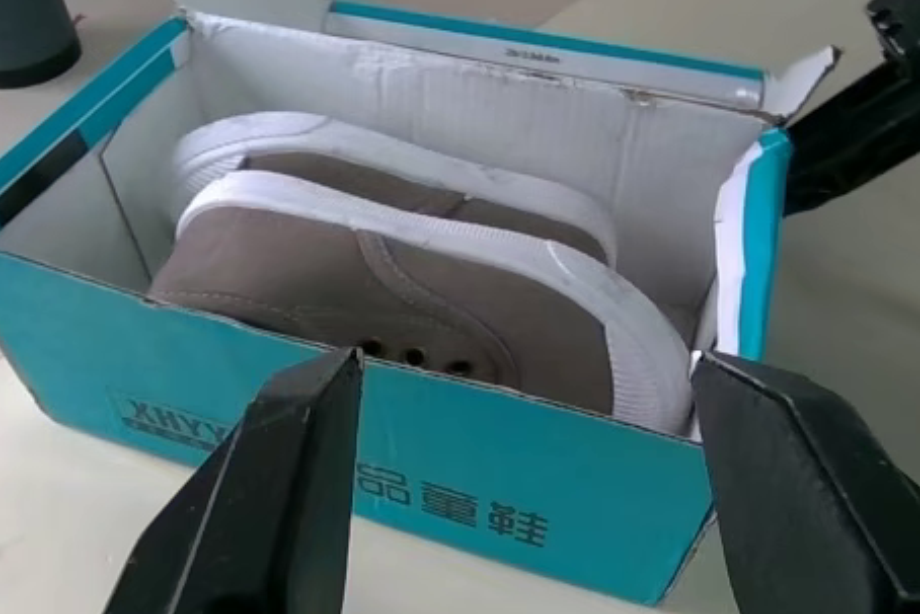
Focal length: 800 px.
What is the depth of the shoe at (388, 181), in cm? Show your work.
Physical span ≈ 12.9 cm
Edge pixels: (174, 161), (593, 202)
Apparent span = √((593 − 174)² + (202 − 161)²) = 421 px
Depth = focal length × physical span / apparent span = 800 × 12.9 / 421 = 24.5 cm
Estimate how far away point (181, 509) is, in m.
0.069
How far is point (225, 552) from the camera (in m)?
0.063
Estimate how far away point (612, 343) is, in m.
0.199
